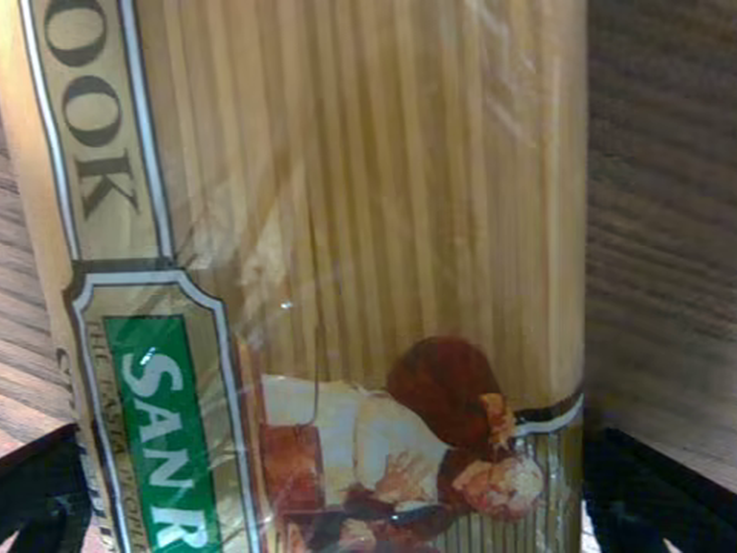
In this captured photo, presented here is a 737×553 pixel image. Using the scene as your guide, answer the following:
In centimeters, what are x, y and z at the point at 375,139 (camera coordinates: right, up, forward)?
(0.1, 1.8, 6.5)

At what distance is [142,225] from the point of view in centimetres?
6.5

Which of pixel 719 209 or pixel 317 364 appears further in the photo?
pixel 719 209

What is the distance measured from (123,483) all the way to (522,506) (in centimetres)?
6.0

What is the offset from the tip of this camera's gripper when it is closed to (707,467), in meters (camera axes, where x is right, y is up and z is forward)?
(0.073, -0.004, 0.007)

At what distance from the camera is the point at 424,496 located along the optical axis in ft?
0.24

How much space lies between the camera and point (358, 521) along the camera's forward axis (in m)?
0.07

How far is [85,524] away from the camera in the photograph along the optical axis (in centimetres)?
8.8

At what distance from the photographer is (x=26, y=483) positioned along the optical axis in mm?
72

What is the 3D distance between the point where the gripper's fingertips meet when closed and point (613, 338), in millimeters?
57

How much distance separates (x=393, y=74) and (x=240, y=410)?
0.05m

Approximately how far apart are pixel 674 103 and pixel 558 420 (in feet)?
0.19

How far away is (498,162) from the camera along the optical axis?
0.220 feet

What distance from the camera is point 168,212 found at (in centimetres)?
6.5

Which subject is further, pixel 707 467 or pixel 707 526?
pixel 707 467

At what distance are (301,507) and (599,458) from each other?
0.06 metres

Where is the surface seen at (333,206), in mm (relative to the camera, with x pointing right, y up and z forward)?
(-5, 9, 67)

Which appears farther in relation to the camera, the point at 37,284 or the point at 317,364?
the point at 37,284

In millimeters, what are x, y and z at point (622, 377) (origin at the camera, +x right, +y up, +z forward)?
(49, -20, 100)

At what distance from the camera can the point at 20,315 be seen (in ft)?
0.34

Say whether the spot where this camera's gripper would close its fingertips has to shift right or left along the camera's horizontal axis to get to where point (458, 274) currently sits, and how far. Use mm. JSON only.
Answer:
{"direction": "right", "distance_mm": 18}

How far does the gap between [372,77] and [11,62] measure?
1.86 inches

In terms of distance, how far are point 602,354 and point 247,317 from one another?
70mm

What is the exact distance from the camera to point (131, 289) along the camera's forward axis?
0.219 feet
